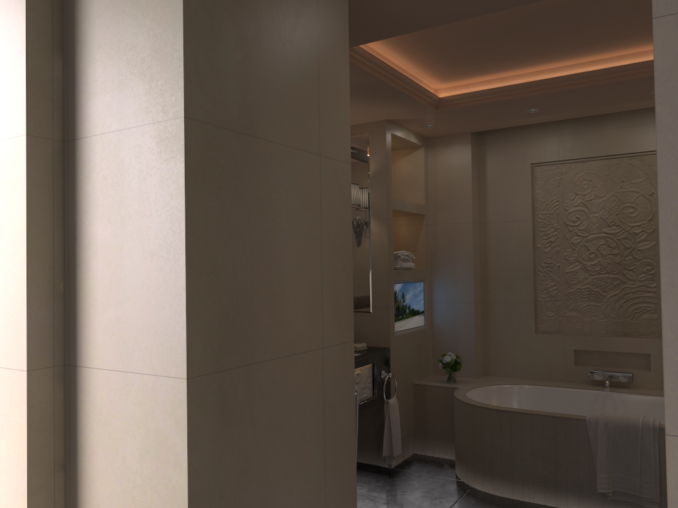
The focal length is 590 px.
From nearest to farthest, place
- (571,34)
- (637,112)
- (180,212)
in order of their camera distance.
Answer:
(180,212)
(571,34)
(637,112)

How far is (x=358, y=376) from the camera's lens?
12.3ft

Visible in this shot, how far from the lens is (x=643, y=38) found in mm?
3189

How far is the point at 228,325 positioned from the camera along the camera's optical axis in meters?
1.54

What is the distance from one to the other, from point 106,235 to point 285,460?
0.82 metres

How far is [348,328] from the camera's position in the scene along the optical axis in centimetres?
206

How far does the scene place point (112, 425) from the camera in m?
1.55

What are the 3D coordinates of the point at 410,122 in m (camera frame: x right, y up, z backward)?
(0.53, 0.97, -4.34)

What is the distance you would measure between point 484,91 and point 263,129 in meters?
2.51

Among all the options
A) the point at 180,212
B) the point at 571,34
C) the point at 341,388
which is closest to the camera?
the point at 180,212

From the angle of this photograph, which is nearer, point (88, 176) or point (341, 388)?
point (88, 176)

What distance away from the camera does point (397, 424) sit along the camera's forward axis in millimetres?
4017

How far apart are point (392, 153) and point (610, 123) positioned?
167 cm

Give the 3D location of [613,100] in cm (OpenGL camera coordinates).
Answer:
(180, 101, -385)

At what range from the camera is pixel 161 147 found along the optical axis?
1465 mm

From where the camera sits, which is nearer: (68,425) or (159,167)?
(159,167)

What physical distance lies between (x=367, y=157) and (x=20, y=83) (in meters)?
2.93

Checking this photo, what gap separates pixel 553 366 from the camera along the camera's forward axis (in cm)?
448

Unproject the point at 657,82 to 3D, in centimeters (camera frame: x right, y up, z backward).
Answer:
(48, 26, -89)

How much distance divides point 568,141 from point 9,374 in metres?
4.05

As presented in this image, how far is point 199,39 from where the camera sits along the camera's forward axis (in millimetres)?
1476

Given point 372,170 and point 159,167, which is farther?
point 372,170

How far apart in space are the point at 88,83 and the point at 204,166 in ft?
1.49
